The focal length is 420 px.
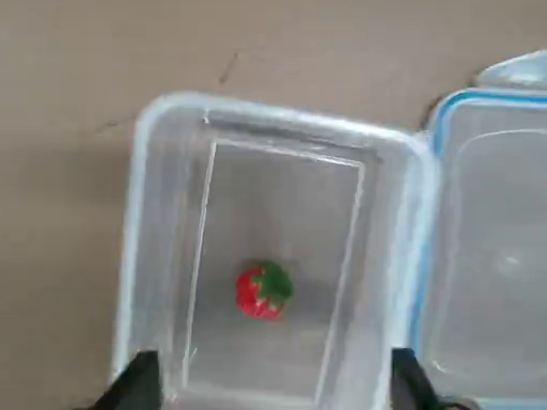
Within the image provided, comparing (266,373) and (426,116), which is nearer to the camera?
(426,116)

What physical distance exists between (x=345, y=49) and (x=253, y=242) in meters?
0.12

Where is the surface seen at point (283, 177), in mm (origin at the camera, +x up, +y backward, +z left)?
(16, -240, -6)

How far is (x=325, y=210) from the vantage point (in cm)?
24.2

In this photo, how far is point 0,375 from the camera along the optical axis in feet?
0.90

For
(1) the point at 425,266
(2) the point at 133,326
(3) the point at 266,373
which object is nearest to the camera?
(2) the point at 133,326

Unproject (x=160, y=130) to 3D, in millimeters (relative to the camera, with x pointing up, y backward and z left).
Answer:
(33, -188, 50)

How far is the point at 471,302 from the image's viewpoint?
248 mm

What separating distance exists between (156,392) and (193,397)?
0.466ft

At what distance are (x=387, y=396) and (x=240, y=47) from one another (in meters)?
0.20

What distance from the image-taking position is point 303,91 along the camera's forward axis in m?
0.23

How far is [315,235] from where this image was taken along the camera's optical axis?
0.805 ft

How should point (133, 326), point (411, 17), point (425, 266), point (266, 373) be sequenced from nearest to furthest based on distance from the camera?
point (133, 326) → point (411, 17) → point (425, 266) → point (266, 373)

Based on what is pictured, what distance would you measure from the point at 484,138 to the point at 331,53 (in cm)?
9.9

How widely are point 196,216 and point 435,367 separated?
178mm

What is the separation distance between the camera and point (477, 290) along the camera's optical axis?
0.25 meters

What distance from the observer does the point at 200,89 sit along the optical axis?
234mm

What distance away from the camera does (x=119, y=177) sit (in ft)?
0.81

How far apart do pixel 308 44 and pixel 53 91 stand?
14.4 centimetres

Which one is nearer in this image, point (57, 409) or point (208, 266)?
point (208, 266)

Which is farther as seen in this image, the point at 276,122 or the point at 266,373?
the point at 266,373

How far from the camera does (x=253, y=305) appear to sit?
9.06 inches

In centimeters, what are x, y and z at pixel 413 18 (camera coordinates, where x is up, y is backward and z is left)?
(10.2, -22.1, -7.7)
